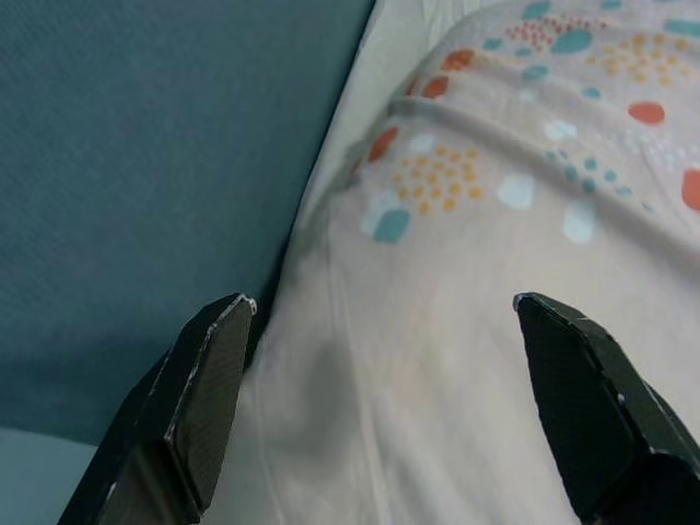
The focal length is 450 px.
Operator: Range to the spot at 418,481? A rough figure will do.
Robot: 18 centimetres
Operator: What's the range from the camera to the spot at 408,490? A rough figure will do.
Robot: 18 centimetres
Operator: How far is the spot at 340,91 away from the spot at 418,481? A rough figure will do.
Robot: 44 centimetres
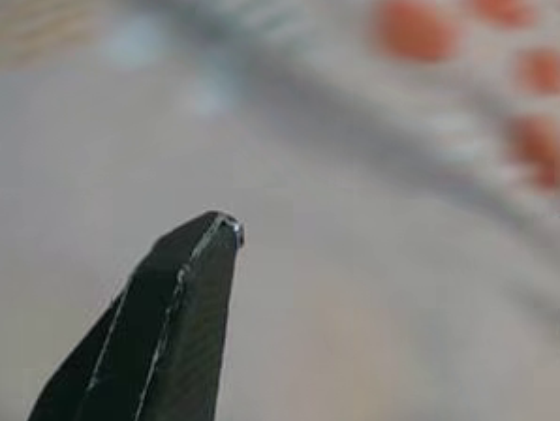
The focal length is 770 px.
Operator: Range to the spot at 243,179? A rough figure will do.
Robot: 23 centimetres
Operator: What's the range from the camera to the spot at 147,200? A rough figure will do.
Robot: 23 centimetres
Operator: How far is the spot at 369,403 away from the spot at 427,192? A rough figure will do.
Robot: 7 centimetres
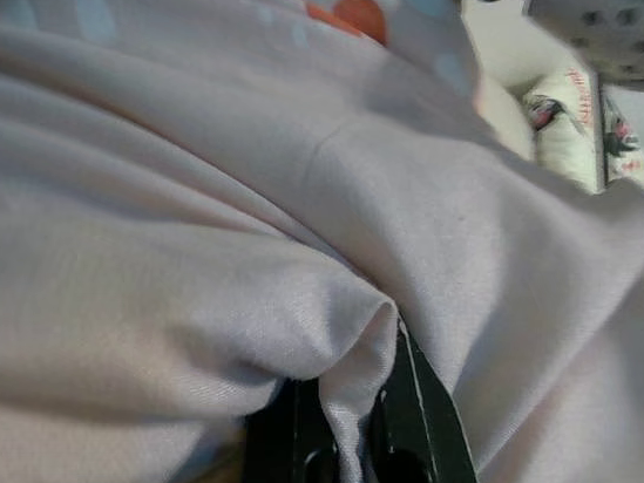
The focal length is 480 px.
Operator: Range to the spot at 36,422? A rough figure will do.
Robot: 6 centimetres
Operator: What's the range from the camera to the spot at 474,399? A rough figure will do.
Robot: 9 centimetres
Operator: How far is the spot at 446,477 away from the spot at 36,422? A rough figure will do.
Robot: 6 centimetres
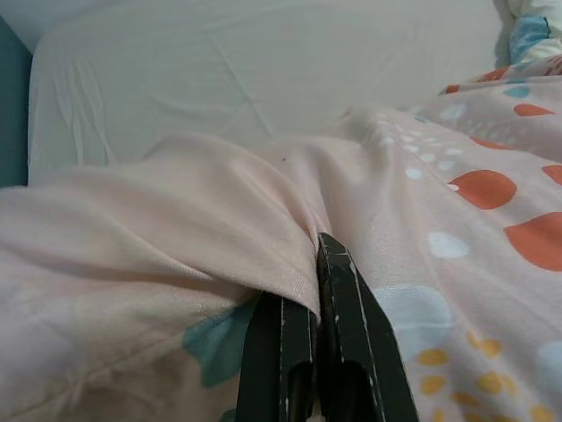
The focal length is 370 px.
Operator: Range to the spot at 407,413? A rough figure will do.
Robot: 6 centimetres
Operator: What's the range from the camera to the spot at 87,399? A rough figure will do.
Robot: 9 centimetres
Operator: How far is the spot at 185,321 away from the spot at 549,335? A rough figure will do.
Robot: 9 centimetres
